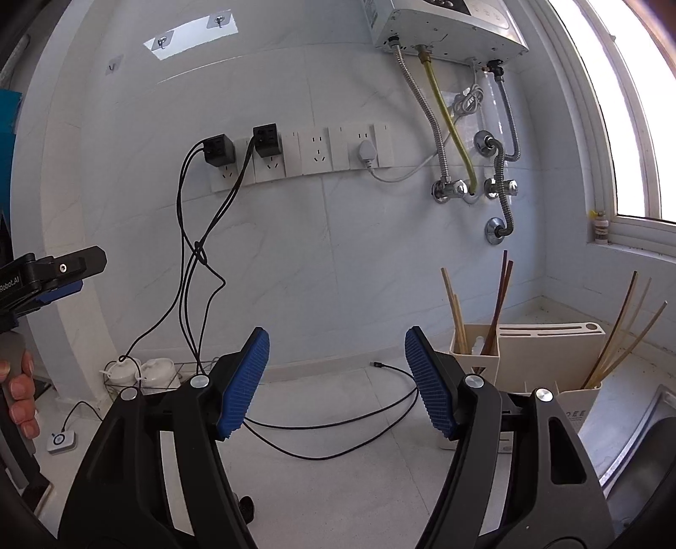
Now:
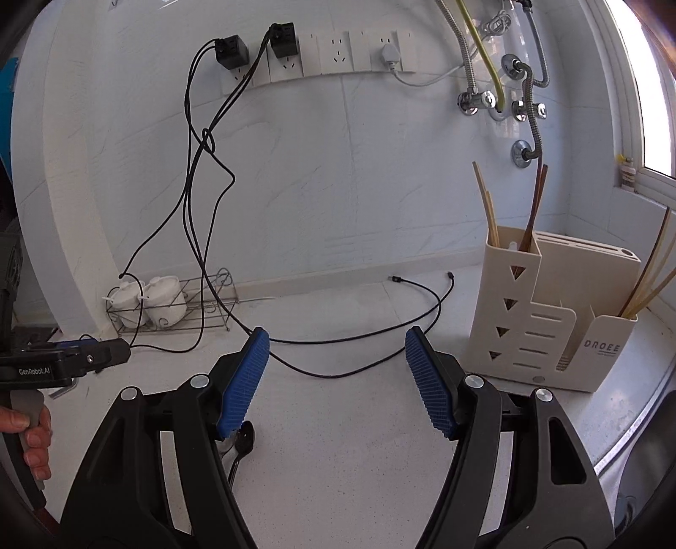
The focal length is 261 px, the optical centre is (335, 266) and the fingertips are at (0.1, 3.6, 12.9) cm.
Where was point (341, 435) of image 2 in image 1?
[328, 507]
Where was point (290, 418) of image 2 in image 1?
[283, 494]
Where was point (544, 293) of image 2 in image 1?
[509, 379]
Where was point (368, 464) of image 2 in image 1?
[354, 530]
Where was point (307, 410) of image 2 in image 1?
[297, 487]
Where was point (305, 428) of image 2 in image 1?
[297, 502]
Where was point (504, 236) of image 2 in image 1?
[471, 332]
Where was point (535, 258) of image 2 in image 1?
[494, 359]
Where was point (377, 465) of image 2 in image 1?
[361, 530]
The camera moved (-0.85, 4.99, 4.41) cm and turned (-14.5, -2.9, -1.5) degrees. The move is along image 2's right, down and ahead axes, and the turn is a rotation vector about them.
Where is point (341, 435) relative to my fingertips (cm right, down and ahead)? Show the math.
In image 1: (328, 507)
Lens distortion: too large to triangulate
Estimated depth ≈ 23.4 cm
Right of the camera ≈ 0.6 cm
Down from the camera ≈ 17.9 cm
Offset = (right, down, depth) − fingertips = (0.6, 17.9, 23.4) − (0.1, 3.6, 12.9) = (0.5, 14.3, 10.5) cm
Would closing now pinch that exact spot? no
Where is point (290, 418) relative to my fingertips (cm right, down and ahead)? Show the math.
In image 1: (283, 494)
Lens distortion: too large to triangulate
Estimated depth ≈ 26.1 cm
Right of the camera ≈ -5.2 cm
Down from the camera ≈ 17.5 cm
Offset = (right, down, depth) − fingertips = (-5.2, 17.5, 26.1) − (0.1, 3.6, 12.9) = (-5.3, 13.9, 13.2) cm
Would closing now pinch that exact spot? no
